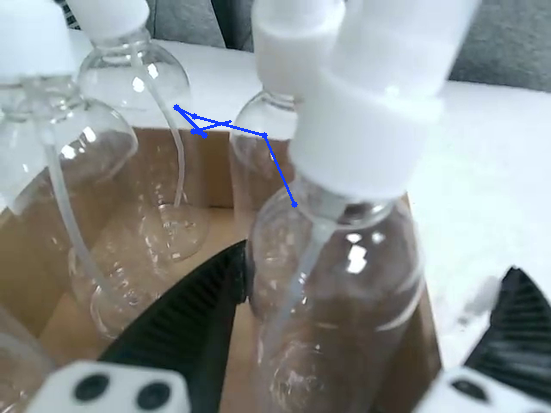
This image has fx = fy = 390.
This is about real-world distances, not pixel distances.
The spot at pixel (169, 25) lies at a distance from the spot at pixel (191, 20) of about 1 in.
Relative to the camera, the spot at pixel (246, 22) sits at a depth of 13 in.
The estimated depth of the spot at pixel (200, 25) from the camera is 14 in.
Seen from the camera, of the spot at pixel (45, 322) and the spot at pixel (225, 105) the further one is the spot at pixel (225, 105).
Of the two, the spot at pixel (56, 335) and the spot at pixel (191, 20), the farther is the spot at pixel (191, 20).
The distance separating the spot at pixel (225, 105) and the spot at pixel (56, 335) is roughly 7 in.
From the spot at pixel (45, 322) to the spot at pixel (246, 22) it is 11 in.
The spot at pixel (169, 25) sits 14 in from the camera.
